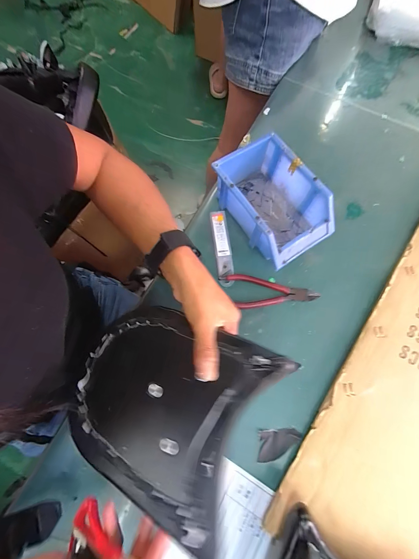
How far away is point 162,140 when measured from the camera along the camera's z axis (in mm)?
1416

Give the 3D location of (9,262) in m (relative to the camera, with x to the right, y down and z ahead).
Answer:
(-0.167, -0.014, 0.212)

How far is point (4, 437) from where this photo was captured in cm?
20.7

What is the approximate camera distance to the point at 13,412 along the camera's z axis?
0.209 metres

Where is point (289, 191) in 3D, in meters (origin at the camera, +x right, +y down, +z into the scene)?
(0.136, -0.150, 0.430)

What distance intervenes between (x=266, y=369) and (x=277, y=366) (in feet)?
0.035

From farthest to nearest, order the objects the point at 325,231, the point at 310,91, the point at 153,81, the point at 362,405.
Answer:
1. the point at 153,81
2. the point at 310,91
3. the point at 325,231
4. the point at 362,405

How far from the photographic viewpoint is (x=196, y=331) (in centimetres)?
26.7

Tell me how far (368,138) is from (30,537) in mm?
763

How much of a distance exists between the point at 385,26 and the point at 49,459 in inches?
40.06

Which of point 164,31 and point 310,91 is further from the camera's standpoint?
point 164,31

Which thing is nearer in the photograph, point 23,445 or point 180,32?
point 23,445

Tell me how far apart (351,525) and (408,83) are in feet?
2.560

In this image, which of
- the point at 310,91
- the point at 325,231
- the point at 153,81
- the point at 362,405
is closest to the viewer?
the point at 362,405

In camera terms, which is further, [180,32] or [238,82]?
[180,32]

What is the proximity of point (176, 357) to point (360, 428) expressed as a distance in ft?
0.852

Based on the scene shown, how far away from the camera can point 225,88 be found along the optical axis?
143.5 cm

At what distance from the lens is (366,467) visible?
1.053 feet

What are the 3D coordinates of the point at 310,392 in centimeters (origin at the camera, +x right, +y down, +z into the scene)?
(14.1, 15.9, 35.4)

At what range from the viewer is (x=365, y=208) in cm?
44.9

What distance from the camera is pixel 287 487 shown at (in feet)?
1.028

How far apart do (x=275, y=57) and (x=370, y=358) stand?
594mm

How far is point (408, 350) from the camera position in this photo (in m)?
0.362
